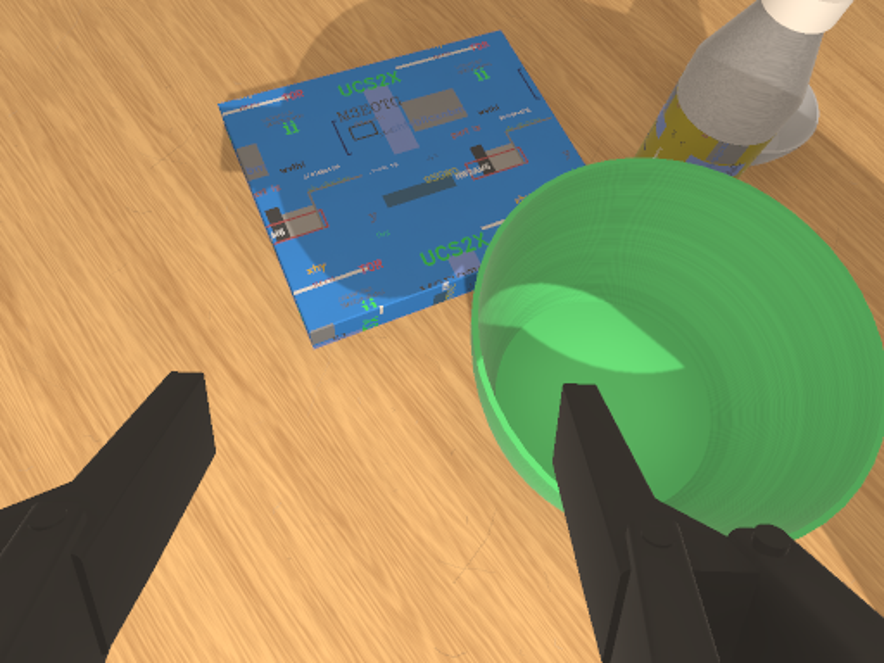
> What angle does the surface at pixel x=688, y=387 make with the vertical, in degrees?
90 degrees
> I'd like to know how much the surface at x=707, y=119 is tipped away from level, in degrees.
90 degrees
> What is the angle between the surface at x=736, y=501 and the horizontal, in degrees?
75 degrees
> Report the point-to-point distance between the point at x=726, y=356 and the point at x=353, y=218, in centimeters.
20 centimetres
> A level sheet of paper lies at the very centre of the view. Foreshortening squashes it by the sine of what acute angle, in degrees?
66 degrees
